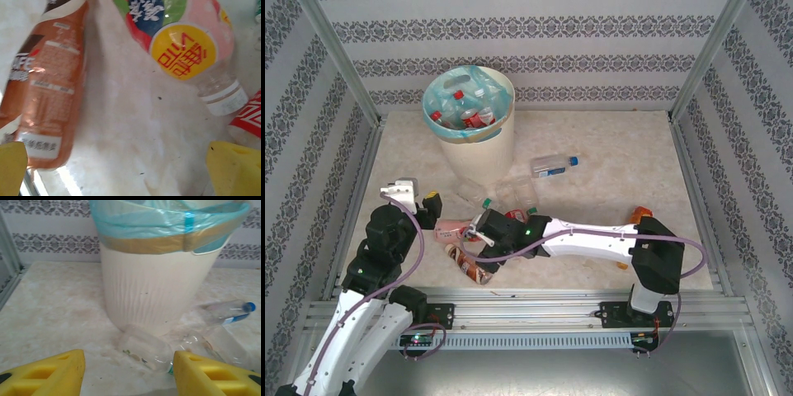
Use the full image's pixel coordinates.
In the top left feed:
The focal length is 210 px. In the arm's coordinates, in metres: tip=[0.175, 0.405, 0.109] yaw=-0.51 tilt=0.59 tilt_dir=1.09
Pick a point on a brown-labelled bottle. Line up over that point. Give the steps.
Brown-labelled bottle: pixel (48, 98)
Going straight down, the gripper lands at: (117, 126)
Error right in the image ≈ -0.046 m
Error up in the image ≈ 0.026 m
Image right, in the arm's axes = (cos(yaw), sin(yaw)) = (cos(-0.51), sin(-0.51)) = (0.873, -0.488)
Image up, in the arm's axes = (-sin(yaw), cos(yaw)) = (0.488, 0.873)
Move = error right * image right + error up * image up = -0.046 * (0.873, -0.488) + 0.026 * (0.488, 0.873) = (-0.027, 0.045) m
Goal = tip + move = (0.175, 0.405) + (-0.027, 0.045) = (0.148, 0.450) m
Distance to move = sqrt((-0.027)^2 + 0.045^2) = 0.052 m
Lined up already (within 0.02 m)? 0.052 >= 0.02, so no
